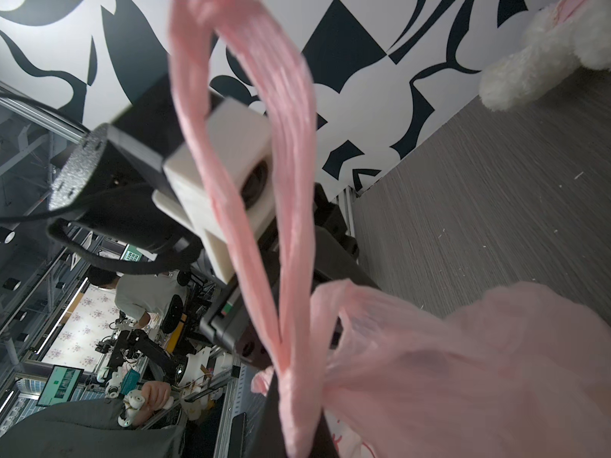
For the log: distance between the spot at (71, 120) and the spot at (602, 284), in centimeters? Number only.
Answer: 95.6
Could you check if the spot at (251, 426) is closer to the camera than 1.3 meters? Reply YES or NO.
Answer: YES
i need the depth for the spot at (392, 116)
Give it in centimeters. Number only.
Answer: 58.1
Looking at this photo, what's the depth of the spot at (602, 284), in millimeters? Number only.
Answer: 251
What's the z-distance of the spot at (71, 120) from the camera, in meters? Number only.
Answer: 0.600
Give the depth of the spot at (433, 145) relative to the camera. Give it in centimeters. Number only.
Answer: 51.7
